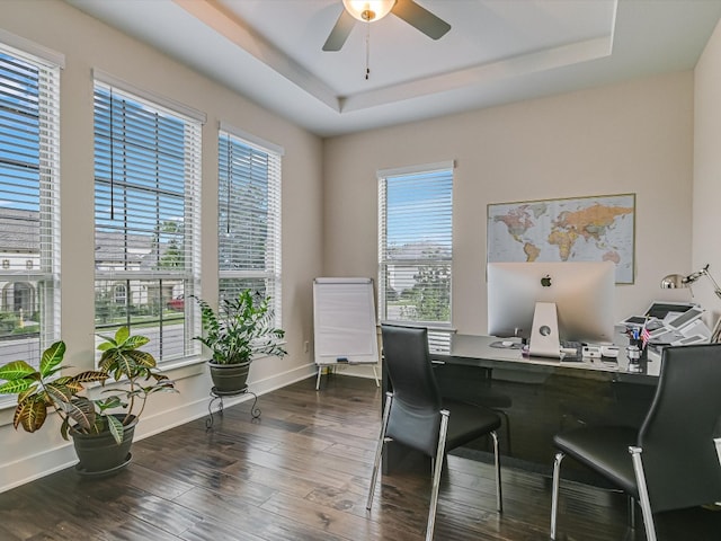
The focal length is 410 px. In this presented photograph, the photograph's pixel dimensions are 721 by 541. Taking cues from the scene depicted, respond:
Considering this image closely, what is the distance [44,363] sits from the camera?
232 centimetres

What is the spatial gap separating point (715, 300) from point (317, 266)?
3.78 meters

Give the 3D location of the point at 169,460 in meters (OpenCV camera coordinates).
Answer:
(-1.28, 1.27, 2.72)

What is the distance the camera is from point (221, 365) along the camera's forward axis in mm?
3387

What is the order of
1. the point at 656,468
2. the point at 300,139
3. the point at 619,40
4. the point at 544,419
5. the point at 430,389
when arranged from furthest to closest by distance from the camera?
1. the point at 300,139
2. the point at 619,40
3. the point at 544,419
4. the point at 430,389
5. the point at 656,468

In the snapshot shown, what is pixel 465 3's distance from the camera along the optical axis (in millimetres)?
2773

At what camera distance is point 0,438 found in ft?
7.72

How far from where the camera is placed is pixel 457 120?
171 inches

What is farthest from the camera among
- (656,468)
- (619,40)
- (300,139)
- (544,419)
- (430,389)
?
(300,139)

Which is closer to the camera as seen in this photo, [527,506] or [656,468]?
[656,468]

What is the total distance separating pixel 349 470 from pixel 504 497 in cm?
93

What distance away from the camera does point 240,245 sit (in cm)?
405

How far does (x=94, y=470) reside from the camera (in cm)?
248

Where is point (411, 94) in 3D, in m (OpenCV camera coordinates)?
(0.50, -1.71, 3.95)

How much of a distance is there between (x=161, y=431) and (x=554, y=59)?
435cm

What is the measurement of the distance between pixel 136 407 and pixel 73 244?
4.22 feet

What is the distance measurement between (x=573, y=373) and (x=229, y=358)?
2633 mm

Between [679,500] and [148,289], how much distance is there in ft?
11.1

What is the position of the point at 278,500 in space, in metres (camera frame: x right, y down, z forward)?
(-0.45, 1.28, 2.25)

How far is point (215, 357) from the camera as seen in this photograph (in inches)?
137

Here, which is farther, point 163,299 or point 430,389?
point 163,299

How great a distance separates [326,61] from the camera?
11.7 ft

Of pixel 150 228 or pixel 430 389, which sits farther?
pixel 150 228
